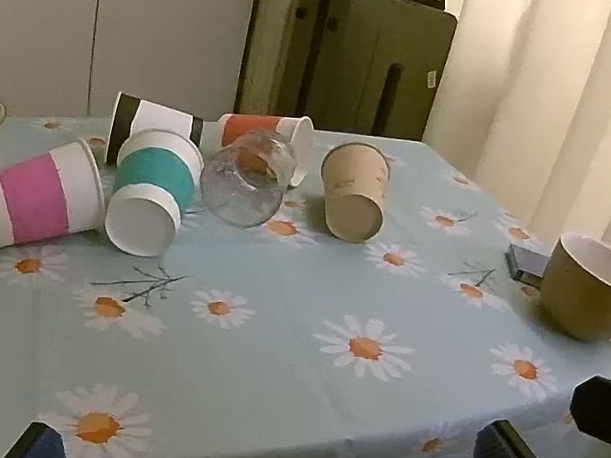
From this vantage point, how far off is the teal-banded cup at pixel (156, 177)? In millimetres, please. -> Maybe 364 mm.
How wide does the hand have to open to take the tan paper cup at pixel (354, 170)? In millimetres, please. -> I'd estimate 54 mm.
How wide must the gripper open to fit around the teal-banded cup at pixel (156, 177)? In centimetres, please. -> About 5.9 cm.
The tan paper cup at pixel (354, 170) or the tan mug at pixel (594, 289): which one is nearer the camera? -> It looks like the tan mug is nearer.
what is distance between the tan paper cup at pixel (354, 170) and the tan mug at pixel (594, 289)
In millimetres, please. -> roughly 240 mm
